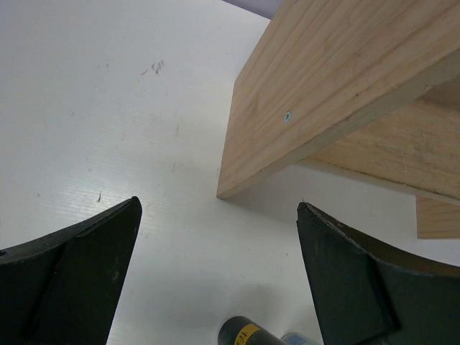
Sideways adjustment for the yellow label located at (249, 328)?
=> Right: 30 millimetres.
Depth estimate for the yellow label located at (249, 328), please.
=> 322 millimetres.
